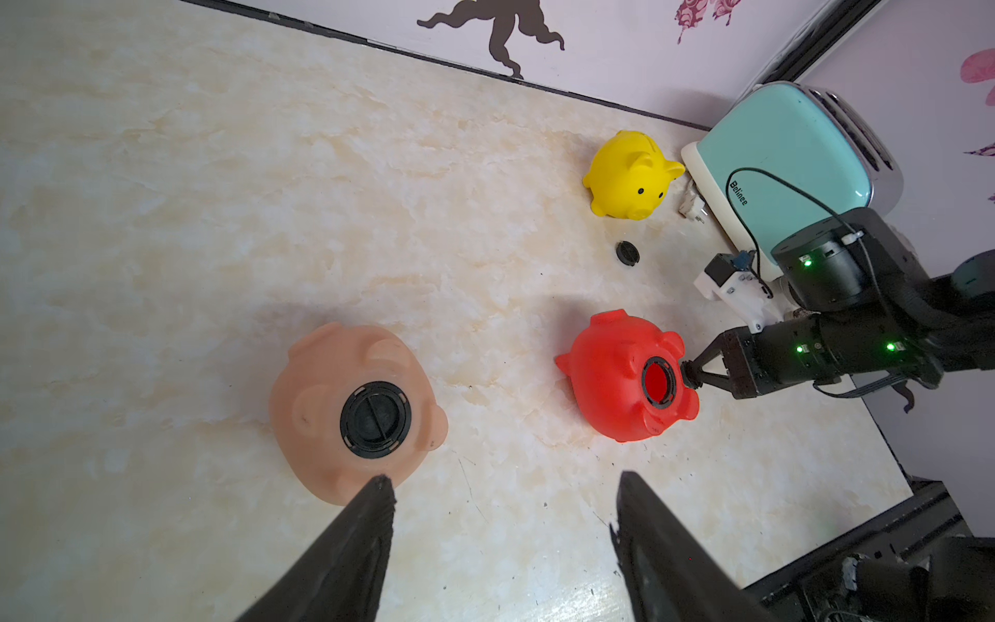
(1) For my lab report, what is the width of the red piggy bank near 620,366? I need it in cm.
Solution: Roughly 10.9 cm.
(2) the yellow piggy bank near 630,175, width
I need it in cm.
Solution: 11.1 cm wide.
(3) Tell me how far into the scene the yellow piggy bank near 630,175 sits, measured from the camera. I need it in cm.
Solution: 45.6 cm from the camera.
